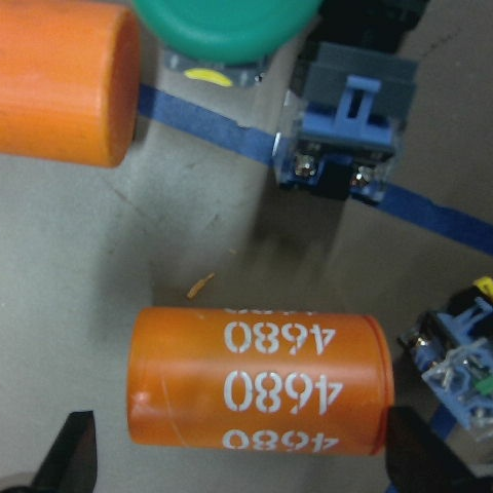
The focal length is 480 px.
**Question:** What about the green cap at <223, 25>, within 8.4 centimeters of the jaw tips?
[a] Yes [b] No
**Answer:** b

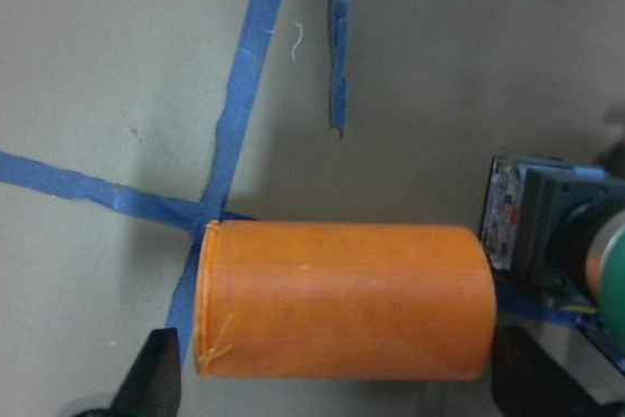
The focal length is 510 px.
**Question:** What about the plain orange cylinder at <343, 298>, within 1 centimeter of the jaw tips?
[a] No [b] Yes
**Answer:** a

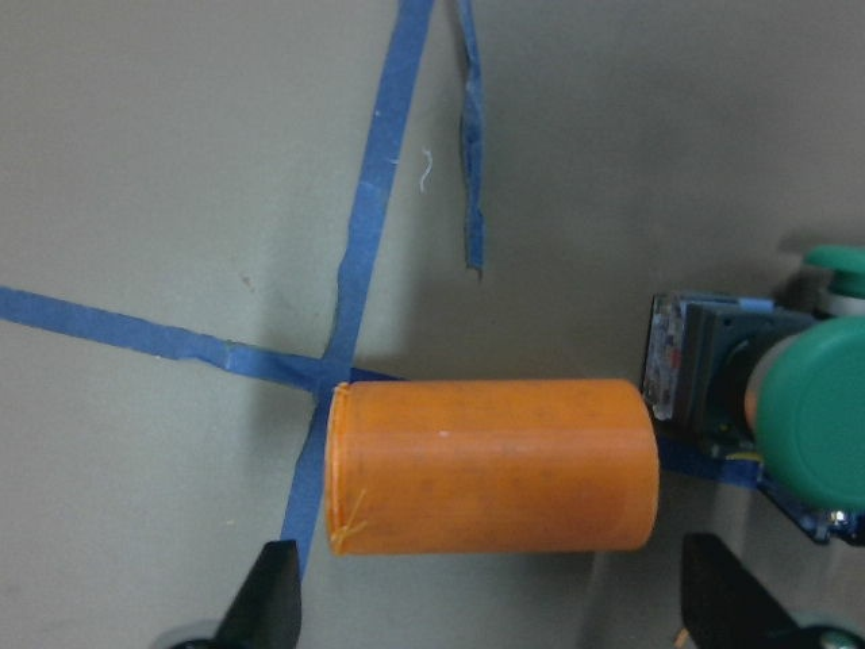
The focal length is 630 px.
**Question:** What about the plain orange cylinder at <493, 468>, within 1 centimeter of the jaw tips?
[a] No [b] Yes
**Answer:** a

